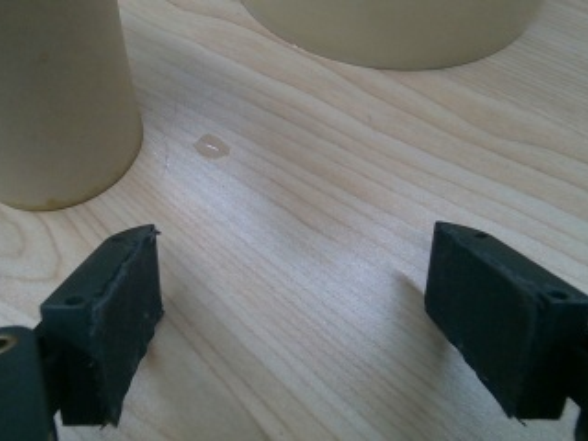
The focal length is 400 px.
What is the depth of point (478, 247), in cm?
7.6
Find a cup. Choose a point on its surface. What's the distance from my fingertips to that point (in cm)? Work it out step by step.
Where the fingertips would meet: at (291, 243), depth: about 11.2 cm
Cup: at (386, 33), depth: about 13.8 cm
Forward = object depth - fingertip depth = 13.8 - 11.2 = 2.6 cm
Right of the fingertips: about 3.5 cm
Down from the fingertips: about -7.1 cm
Total distance = sqrt(forward^2 + right^2 + down^2) = sqrt(2.6^2 + 3.5^2 + (-7.1)^2) = 8.3 cm
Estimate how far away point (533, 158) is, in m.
0.13
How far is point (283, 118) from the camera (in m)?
0.14
